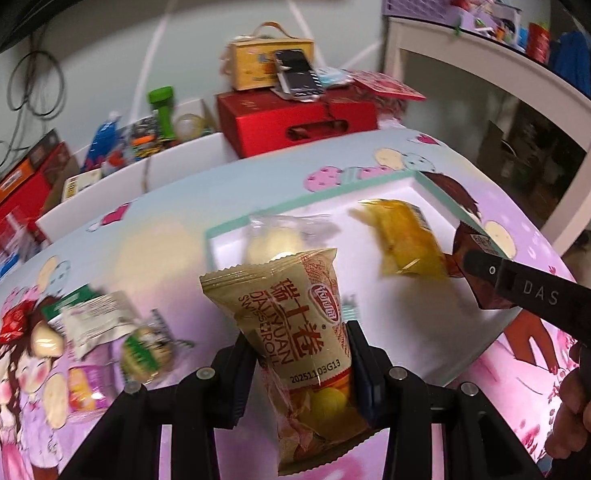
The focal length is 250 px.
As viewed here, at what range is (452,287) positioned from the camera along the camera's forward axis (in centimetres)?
22.2

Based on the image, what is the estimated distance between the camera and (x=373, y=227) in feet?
0.918

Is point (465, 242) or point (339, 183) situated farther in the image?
point (339, 183)

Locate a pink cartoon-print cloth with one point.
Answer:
[514, 350]

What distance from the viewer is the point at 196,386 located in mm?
63

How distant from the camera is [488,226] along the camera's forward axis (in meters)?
0.276

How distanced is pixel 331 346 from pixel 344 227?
8.33 inches

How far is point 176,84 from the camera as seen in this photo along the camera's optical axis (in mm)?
519

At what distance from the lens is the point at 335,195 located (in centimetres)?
29.4

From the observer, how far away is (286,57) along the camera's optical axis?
461 millimetres

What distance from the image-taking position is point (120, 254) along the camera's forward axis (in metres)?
0.263

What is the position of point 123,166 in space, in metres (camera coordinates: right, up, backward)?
(-0.387, 0.177, -0.445)

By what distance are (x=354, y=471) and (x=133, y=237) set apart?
13.97 inches

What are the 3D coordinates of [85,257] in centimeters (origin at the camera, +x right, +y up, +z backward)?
(-30.2, -1.5, -26.1)

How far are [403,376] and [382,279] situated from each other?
0.175m

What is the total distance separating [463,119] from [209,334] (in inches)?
61.19

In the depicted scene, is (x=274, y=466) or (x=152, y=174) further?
(x=152, y=174)

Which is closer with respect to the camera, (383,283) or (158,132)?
(383,283)
